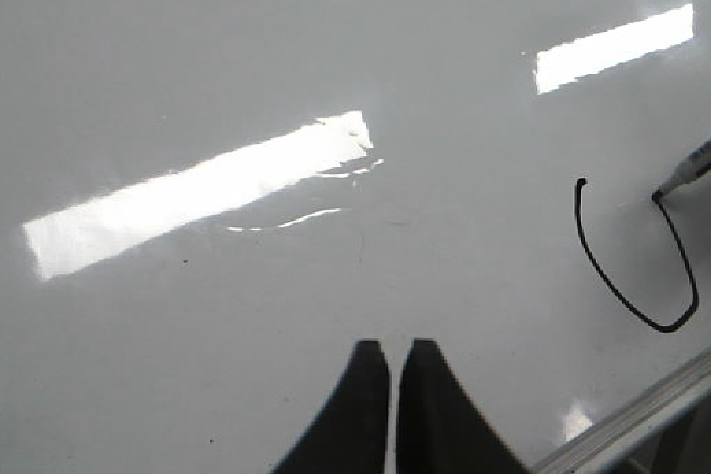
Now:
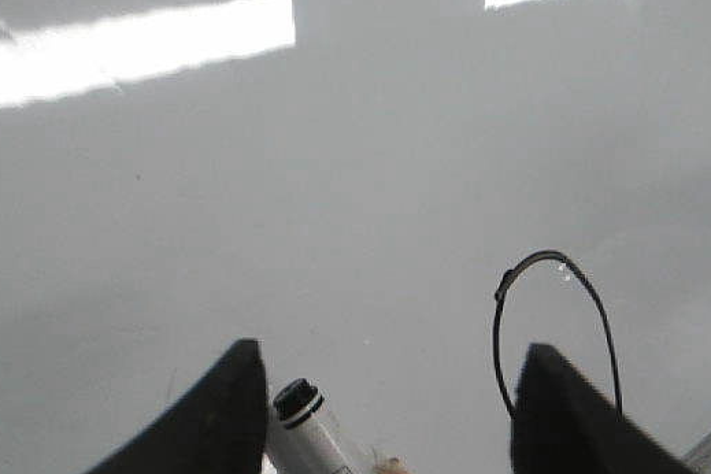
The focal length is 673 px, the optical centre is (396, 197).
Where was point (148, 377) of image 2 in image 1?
[345, 238]
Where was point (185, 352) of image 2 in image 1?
[364, 224]
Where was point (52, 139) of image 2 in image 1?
[269, 103]
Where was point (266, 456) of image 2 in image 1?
on the gripper
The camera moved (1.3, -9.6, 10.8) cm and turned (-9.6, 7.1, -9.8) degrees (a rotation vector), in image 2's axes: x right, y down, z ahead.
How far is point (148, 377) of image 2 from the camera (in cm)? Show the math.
Match in image 1: (345, 238)
Lens distortion: small
With the camera's turn undone = (345, 238) rotated by (9.6, -7.1, 9.8) degrees = (263, 108)
Shift in y = 108 - 377 = -269 px
Pixels from centre = 108 - 197 = -89 px
Depth = (focal length * move down - pixels from centre * move ahead) / shift = (673 * (-9.6) - (-89) * 10.8) / (-269) = (-6460.8 - (-961.2)) / (-269) = -5499.6 / (-269) = 20.4 cm
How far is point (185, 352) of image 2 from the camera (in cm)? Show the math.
Match in image 1: (364, 224)
Lens distortion: small
With the camera's turn undone = (364, 224) rotated by (9.6, -7.1, 9.8) degrees = (285, 97)
Shift in y = 97 - 352 = -255 px
Pixels from centre = 97 - 197 = -100 px
Depth = (focal length * move down - pixels from centre * move ahead) / shift = (673 * (-9.6) - (-100) * 10.8) / (-255) = (-6460.8 - (-1080)) / (-255) = -5380.8 / (-255) = 21.1 cm
